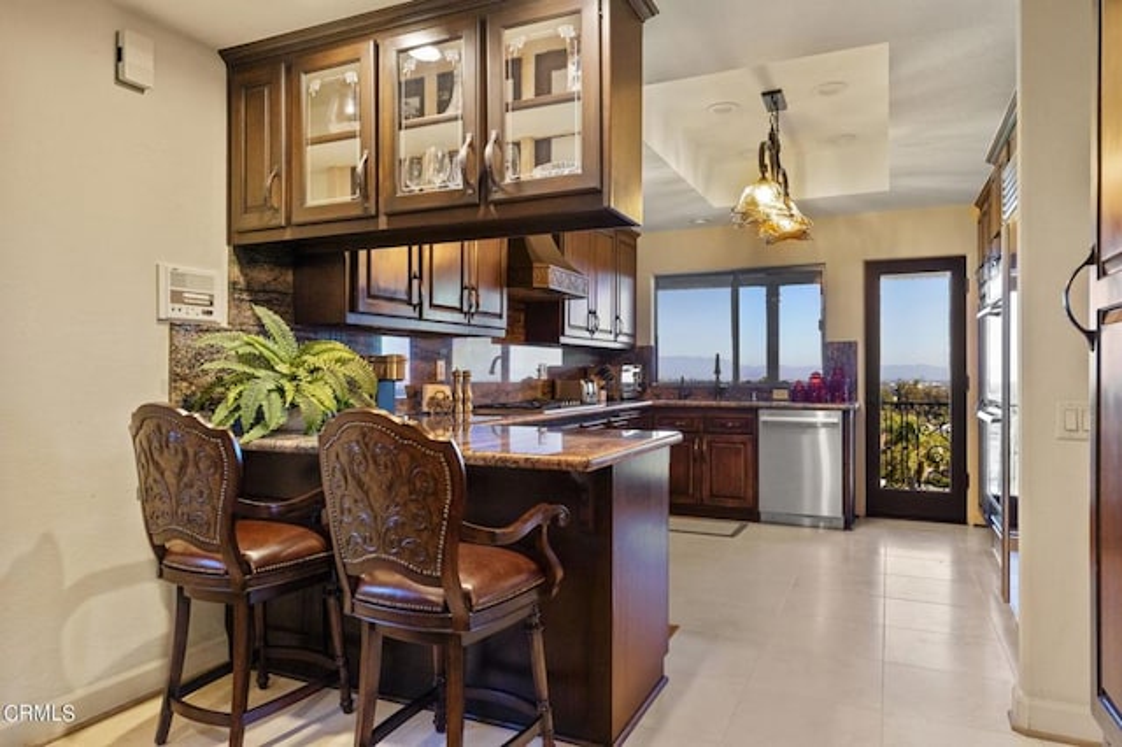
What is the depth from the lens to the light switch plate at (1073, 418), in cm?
228.3
